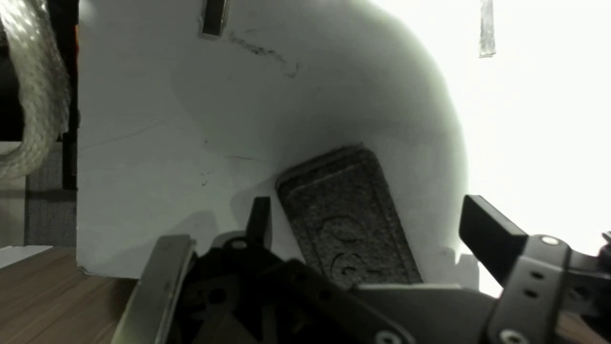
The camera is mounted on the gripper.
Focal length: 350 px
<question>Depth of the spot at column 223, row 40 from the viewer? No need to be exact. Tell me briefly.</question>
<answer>Roughly 187 mm from the viewpoint.</answer>
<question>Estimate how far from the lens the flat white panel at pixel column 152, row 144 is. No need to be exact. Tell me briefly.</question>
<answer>About 190 mm from the camera.</answer>
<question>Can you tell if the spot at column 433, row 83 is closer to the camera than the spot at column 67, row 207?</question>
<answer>Yep.</answer>
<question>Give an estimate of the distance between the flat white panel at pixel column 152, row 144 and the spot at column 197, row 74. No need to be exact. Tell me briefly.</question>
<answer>Around 45 mm, point to point.</answer>
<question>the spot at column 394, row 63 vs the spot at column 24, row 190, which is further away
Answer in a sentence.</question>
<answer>That would be the spot at column 24, row 190.</answer>
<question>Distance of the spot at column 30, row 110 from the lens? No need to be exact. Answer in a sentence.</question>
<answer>I'd say 208 mm.</answer>
